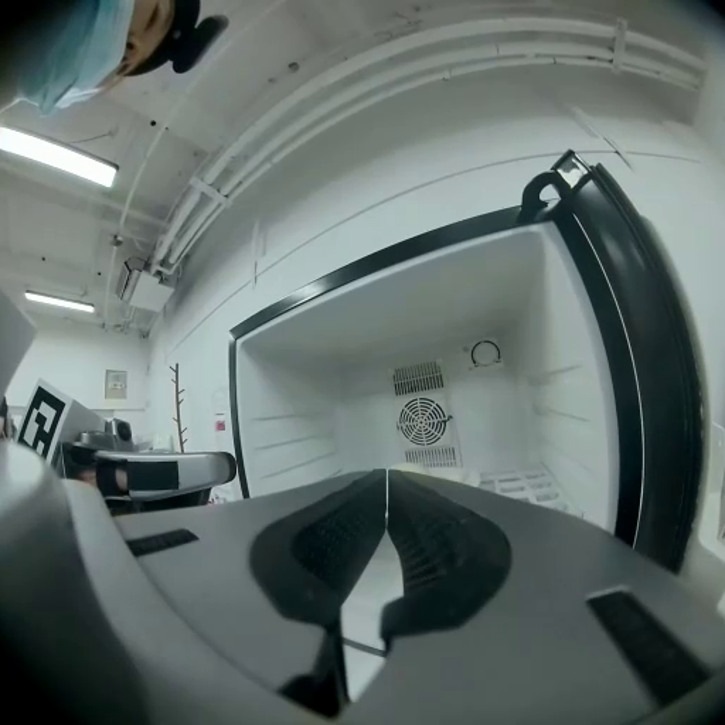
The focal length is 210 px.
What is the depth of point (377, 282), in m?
0.181
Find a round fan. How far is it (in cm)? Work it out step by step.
Pixel: (425, 419)
Edge pixels: (406, 405), (439, 438)
Span in the image = √((439 − 406)² + (438 − 405)²) = 47 px
Physical span ≈ 7.8 cm
Depth = focal length × physical span / span in the image = 210 × 7.8 / 47 = 34.9 cm
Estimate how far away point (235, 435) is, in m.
0.240
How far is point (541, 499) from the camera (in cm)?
16.7
